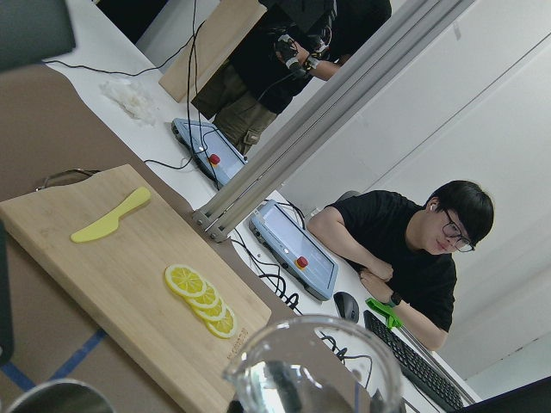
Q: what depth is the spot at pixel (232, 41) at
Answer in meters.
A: ~1.21 metres.
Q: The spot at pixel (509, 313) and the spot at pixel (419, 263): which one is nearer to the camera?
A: The spot at pixel (419, 263).
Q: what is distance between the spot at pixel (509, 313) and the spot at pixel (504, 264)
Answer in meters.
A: ~0.37 metres.
